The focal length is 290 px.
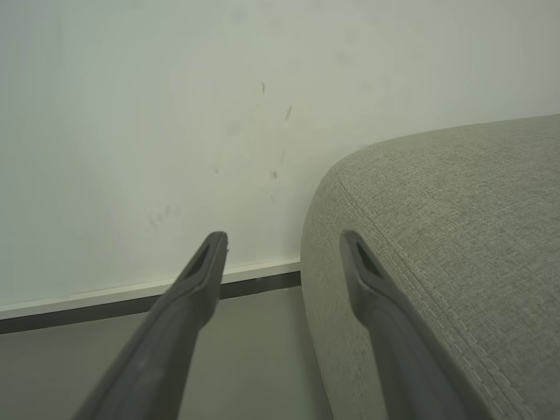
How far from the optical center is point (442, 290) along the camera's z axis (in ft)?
0.461

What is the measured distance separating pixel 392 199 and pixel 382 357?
159 millimetres

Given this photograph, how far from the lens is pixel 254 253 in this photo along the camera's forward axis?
530 mm

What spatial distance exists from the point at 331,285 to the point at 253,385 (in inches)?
11.29

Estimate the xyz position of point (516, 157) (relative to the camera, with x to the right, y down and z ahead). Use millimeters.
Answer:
(176, -39, 205)

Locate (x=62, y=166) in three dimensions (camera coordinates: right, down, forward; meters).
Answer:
(-0.313, -0.062, 0.424)

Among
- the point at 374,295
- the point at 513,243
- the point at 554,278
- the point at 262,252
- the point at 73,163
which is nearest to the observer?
the point at 374,295

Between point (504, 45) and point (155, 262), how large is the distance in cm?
65.0

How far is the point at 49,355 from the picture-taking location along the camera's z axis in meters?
0.503

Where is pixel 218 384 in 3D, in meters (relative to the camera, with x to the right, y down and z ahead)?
(-0.097, 0.271, 0.427)

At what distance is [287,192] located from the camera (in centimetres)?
47.9

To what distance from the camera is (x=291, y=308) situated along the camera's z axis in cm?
53.5

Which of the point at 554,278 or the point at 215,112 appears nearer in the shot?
the point at 554,278

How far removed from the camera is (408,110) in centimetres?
43.5

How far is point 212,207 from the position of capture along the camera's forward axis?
0.478 meters

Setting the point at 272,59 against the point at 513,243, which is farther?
the point at 272,59

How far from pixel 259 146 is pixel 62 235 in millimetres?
356

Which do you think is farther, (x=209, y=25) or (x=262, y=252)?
(x=262, y=252)

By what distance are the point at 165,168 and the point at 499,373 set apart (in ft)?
1.457

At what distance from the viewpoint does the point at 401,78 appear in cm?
41.3

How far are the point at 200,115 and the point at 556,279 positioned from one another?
0.410 metres

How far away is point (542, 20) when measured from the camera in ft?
1.276

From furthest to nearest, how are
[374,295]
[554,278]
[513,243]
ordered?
[513,243] → [554,278] → [374,295]
